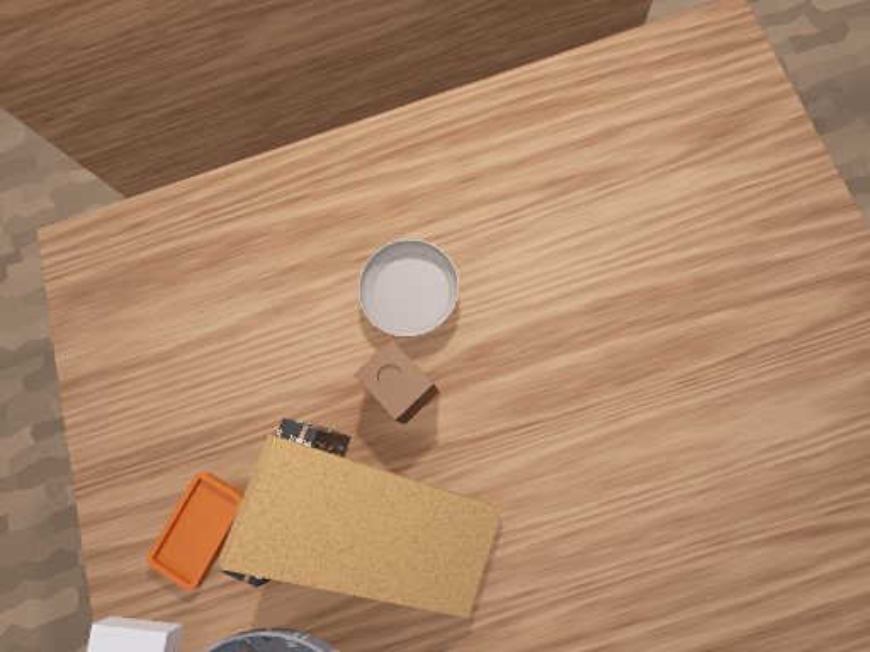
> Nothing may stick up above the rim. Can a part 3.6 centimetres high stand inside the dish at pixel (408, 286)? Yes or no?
No
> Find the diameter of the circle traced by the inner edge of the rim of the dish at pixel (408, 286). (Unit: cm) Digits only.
10.9
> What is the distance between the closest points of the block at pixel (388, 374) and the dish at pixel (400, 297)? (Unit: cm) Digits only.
1.1
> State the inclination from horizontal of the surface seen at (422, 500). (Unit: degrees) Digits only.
37
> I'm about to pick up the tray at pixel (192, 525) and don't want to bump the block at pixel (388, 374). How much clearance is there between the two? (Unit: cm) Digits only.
17.7
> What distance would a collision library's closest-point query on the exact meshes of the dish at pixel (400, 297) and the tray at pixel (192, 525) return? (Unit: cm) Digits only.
22.9
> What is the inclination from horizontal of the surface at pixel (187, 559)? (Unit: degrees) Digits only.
0
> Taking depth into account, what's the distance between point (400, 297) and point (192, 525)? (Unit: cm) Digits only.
33.1
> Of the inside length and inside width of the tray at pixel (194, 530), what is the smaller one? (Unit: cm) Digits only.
5.1
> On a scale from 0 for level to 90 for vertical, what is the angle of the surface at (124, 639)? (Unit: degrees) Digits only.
0
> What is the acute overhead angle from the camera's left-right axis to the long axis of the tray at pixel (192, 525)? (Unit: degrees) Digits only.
62
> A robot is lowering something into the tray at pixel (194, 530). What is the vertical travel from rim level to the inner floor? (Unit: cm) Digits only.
0.8
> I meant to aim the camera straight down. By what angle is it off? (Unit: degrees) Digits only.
14
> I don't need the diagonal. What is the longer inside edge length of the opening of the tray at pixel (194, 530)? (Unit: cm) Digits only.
9.5
